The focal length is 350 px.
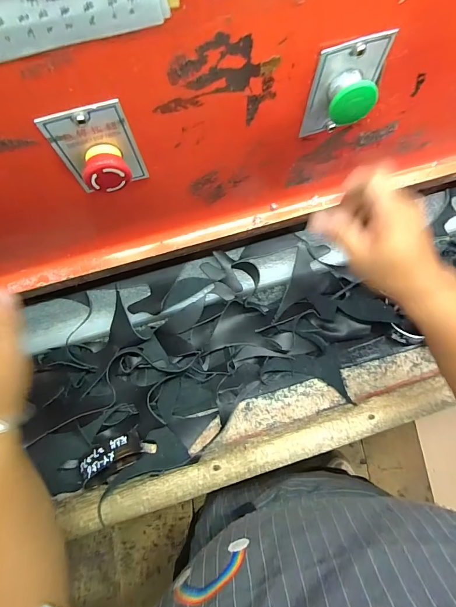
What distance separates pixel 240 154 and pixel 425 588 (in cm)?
36.3

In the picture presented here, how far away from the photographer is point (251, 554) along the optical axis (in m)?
0.253

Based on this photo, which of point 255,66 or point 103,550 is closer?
point 255,66

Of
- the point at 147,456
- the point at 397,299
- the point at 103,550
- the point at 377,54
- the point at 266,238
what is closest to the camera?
the point at 377,54

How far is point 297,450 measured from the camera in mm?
424

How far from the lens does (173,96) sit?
0.850 feet

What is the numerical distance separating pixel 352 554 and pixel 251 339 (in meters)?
0.290

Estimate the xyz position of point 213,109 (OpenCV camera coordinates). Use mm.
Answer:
(-12, -159, 284)

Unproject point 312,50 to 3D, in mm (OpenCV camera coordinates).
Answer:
(62, -186, 255)

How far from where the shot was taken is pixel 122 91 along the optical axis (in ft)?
0.799

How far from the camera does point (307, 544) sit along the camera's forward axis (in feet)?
0.808

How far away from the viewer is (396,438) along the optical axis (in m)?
1.279

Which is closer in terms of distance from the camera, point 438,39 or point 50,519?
point 438,39

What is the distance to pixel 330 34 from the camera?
246 mm

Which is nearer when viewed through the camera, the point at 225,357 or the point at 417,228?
the point at 417,228

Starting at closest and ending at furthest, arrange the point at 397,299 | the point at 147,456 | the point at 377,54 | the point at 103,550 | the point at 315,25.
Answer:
the point at 315,25
the point at 377,54
the point at 397,299
the point at 147,456
the point at 103,550

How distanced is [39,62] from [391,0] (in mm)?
234

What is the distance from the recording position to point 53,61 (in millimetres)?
212

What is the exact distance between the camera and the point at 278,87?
0.278 metres

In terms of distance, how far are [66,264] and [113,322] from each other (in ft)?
0.323

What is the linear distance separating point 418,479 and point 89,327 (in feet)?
4.277

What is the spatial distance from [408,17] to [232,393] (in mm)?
416

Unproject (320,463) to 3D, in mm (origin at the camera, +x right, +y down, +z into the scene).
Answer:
(329, 572, 1238)
